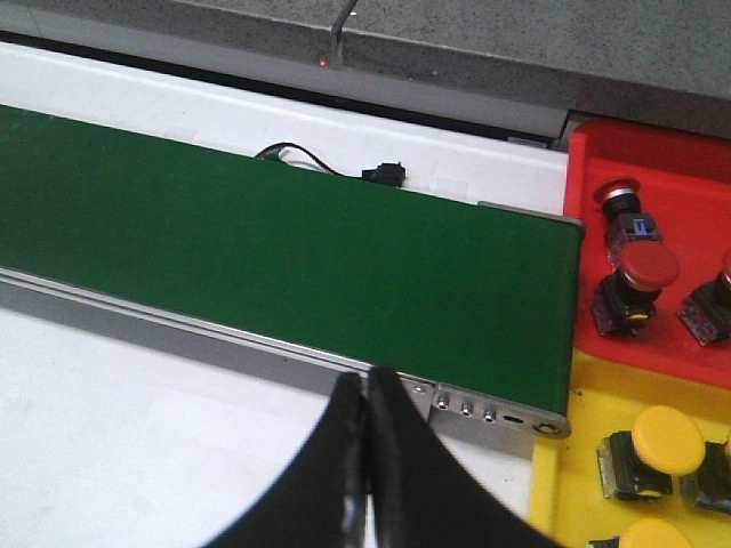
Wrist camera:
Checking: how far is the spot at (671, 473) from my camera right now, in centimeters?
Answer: 30.3 cm
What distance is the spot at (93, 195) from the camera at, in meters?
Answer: 0.430 m
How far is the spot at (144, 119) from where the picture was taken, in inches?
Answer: 23.1 in
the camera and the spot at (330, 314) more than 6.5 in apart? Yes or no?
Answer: yes
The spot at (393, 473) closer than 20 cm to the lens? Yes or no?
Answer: yes
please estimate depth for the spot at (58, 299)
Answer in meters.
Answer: 0.460 m
